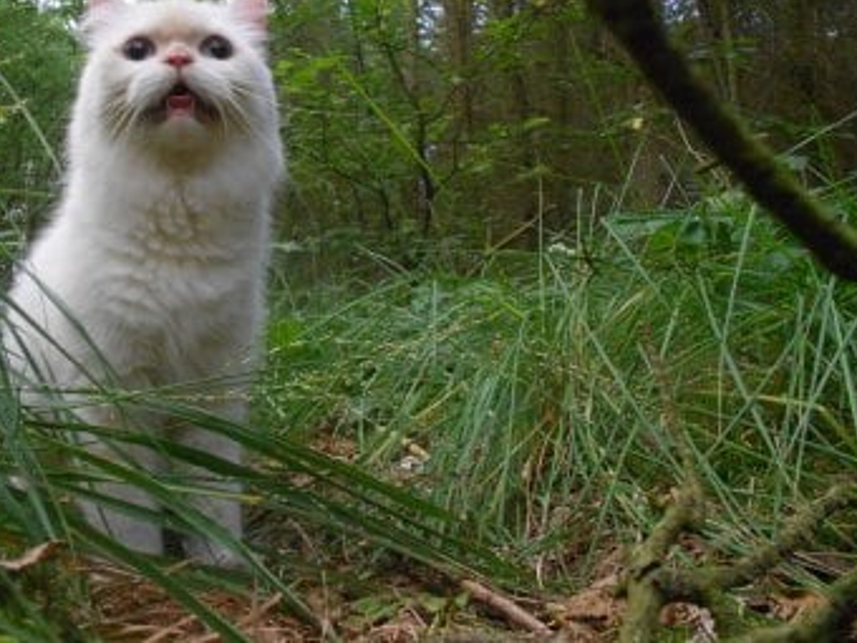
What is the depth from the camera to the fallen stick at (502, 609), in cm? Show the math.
Opposite edges: (462, 579), (549, 636)
Actual size across the view ≈ 3.8 cm
Apparent size = √((549 − 462)² + (636 − 579)²) = 104 px
Focal length ≈ 1050 px
Distance from the camera = focal length × actual size ÷ apparent size = 1050 × 3.8 ÷ 104 = 38.4 cm
